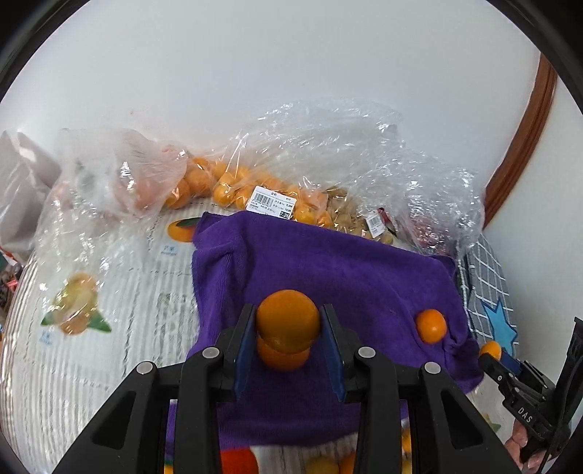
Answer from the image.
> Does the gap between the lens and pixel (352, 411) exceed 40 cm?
No.
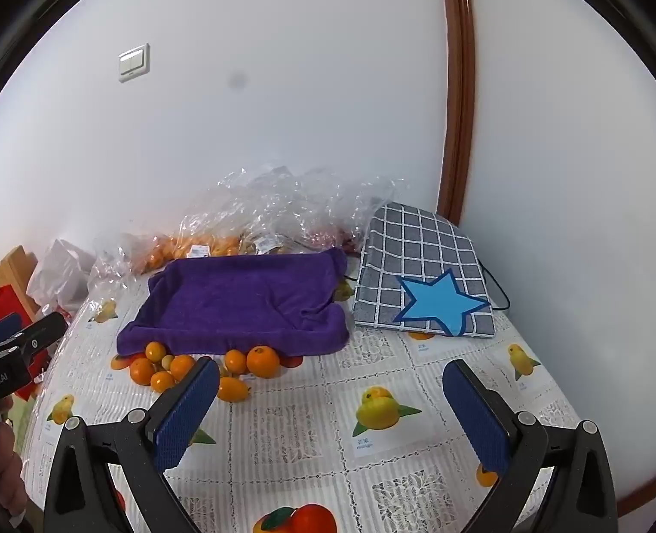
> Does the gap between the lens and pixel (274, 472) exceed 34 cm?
No.
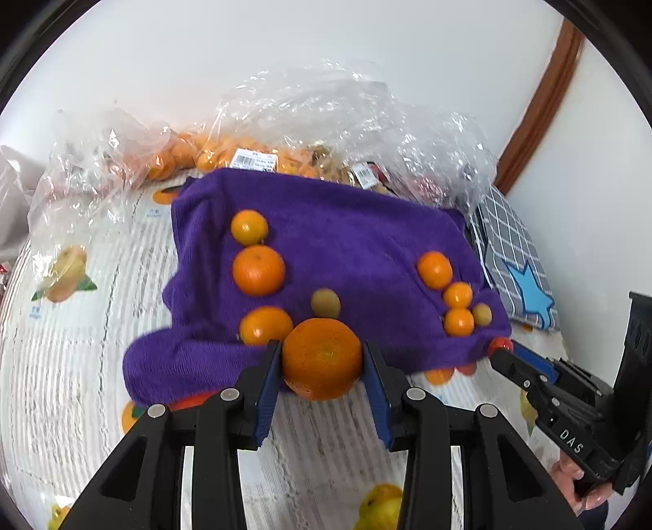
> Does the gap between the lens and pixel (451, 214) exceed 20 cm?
Yes.
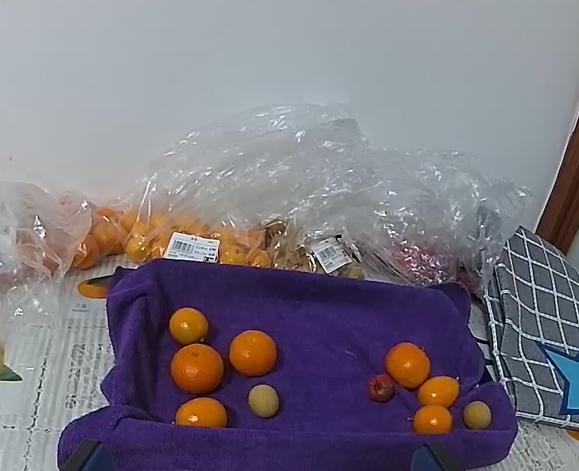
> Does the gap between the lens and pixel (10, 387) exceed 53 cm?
No.
